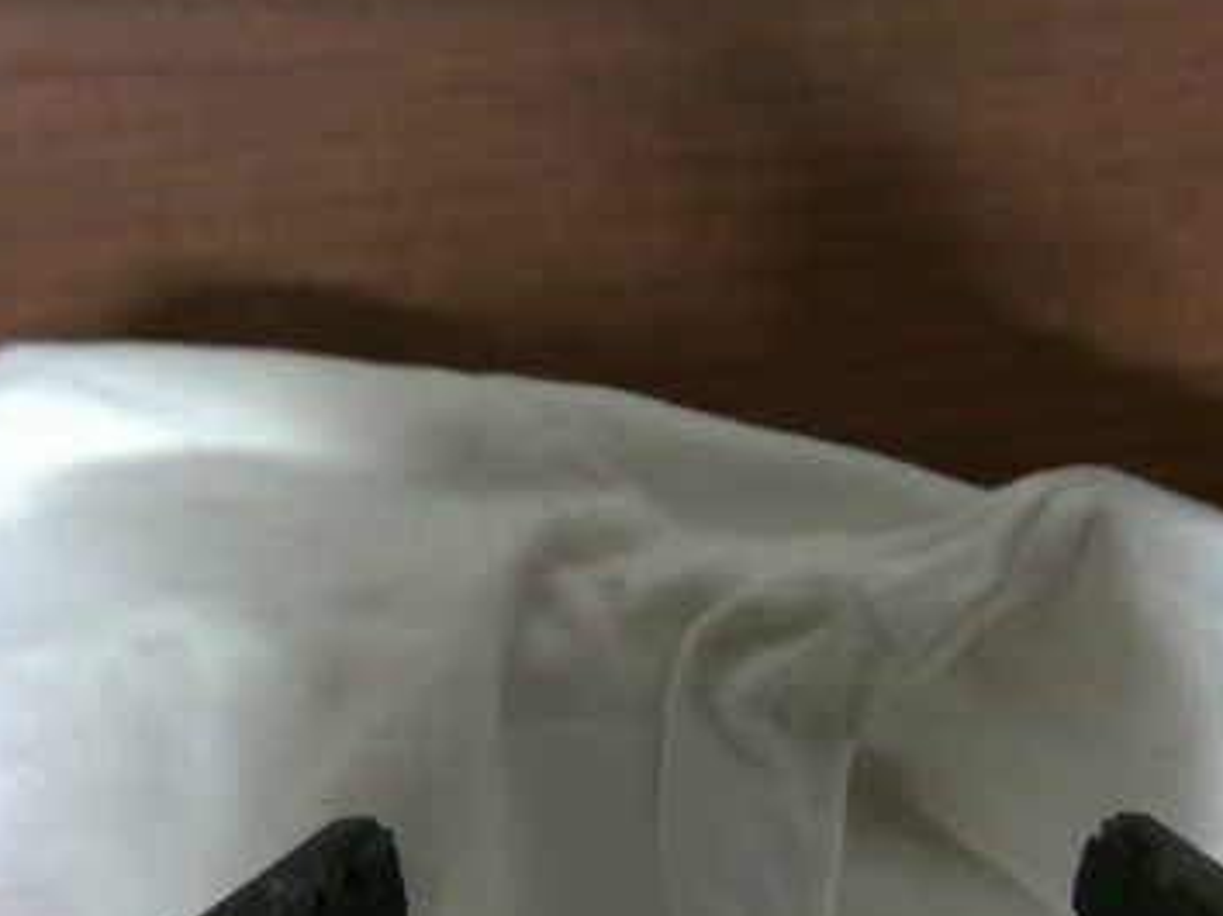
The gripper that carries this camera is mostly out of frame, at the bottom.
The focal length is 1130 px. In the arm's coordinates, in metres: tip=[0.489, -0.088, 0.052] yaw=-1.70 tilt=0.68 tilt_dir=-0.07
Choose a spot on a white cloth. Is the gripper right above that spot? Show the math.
White cloth: pixel (741, 686)
Spot straight below the gripper: (750, 833)
Gap right in the picture ≈ -0.001 m
Gap up in the picture ≈ 0.017 m
Picture right, in the arm's axes = (cos(yaw), sin(yaw)) = (cos(-1.70), sin(-1.70)) = (-0.129, -0.992)
Picture up, in the arm's axes = (-sin(yaw), cos(yaw)) = (0.992, -0.129)
Move = gap right · picture right + gap up · picture up = -0.001 · (-0.129, -0.992) + 0.017 · (0.992, -0.129) = (0.017, -0.001) m
New position = tip + move = (0.489, -0.088) + (0.017, -0.001) = (0.506, -0.089) m
Distance to move = √(0.017² + (-0.001)²) = 0.017 m
Lined up (within 0.02 m)? 0.017 < 0.02, so yes
